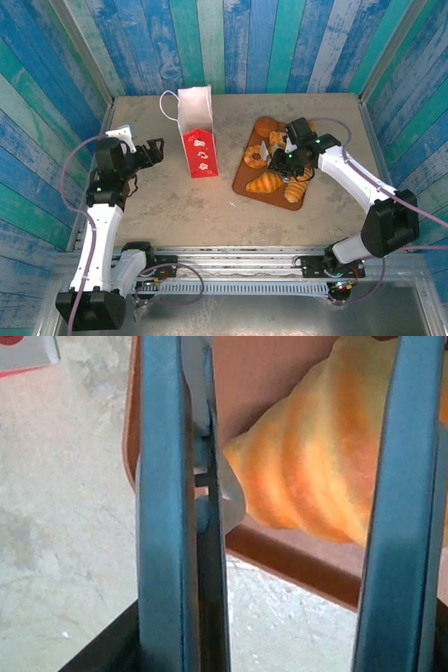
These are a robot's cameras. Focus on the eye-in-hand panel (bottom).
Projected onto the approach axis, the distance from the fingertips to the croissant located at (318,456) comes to 3.0 in.
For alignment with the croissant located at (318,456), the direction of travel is right.
